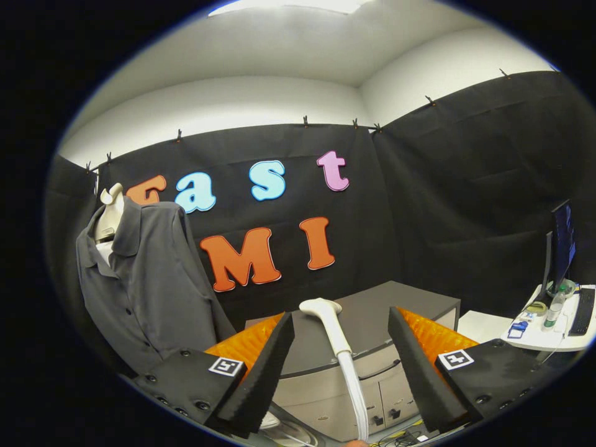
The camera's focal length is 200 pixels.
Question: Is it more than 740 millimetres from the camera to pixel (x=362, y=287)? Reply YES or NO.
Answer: YES

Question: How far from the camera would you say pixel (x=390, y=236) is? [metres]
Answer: roughly 1.259 metres

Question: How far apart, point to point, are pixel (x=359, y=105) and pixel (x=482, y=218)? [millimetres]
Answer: roughly 2112 millimetres

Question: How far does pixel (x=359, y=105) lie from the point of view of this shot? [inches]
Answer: roughly 76.7 inches

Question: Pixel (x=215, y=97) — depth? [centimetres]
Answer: roughly 144.7 centimetres

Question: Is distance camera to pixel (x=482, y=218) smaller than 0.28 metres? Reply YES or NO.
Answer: NO

